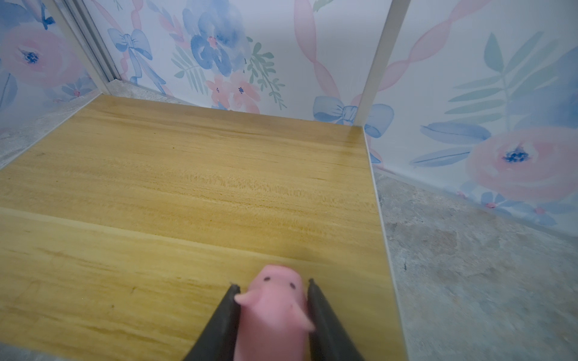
Quick one: depth of the spot at pixel (x=368, y=240)? Round it. Don't use digits.
Thirteen centimetres.
Give me the depth of the spot at pixel (x=83, y=181). Round it. Don't use digits.
Fifteen centimetres.
Not the pixel distance, the real one: how far is the spot at pixel (x=172, y=205) from the spot at pixel (x=80, y=320)? Round it. Don't use digits.
Seven centimetres.
Say which is more distant from the camera: the spot at pixel (x=153, y=109) or the spot at pixel (x=172, y=205).
The spot at pixel (x=153, y=109).
What's the as-the-crow-flies distance from the spot at pixel (x=153, y=109) to the spot at pixel (x=198, y=288)? Round it. Don't use digits.
Eighteen centimetres.
depth of the spot at pixel (x=80, y=320)
Round it. Don't use digits.
Ten centimetres.
How far apart are the spot at pixel (x=83, y=181) and the spot at pixel (x=368, y=240) in real space, point to point? Round it. Don't use digits.
Twenty-one centimetres.
